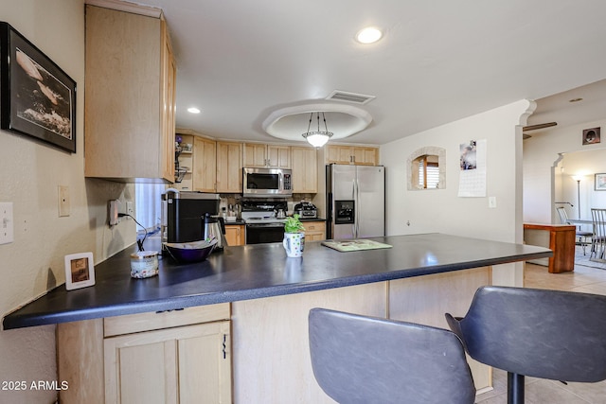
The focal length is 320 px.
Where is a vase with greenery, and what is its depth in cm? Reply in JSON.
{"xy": [294, 237], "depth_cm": 179.2}
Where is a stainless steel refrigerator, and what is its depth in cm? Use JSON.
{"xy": [355, 201], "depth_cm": 456.5}
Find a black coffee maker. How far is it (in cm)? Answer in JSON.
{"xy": [187, 215], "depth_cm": 188.8}
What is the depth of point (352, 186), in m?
4.56
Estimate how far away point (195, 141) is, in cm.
407.1
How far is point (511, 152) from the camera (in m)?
2.99
